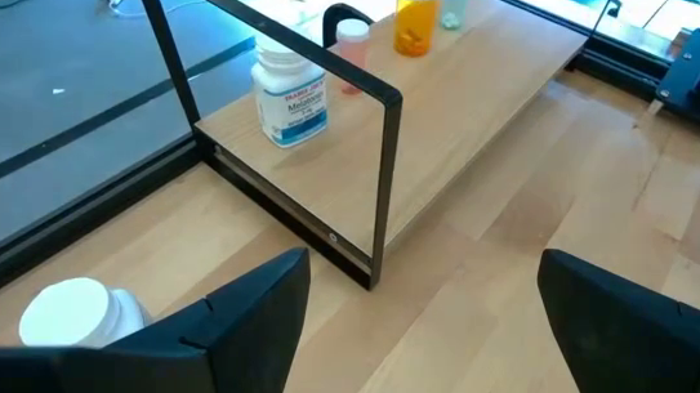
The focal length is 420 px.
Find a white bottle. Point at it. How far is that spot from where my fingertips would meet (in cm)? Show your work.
Where the fingertips would meet: pixel (425, 273), depth: about 11.0 cm
White bottle: pixel (289, 80), depth: about 29.6 cm
Forward = object depth - fingertip depth = 29.6 - 11.0 = 18.6 cm
Right of the fingertips: about -7.9 cm
Down from the fingertips: about -10.5 cm
Total distance = sqrt(forward^2 + right^2 + down^2) = sqrt(18.6^2 + (-7.9)^2 + (-10.5)^2) = 22.8 cm
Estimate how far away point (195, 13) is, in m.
2.046
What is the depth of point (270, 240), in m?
0.338
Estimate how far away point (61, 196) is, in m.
1.310
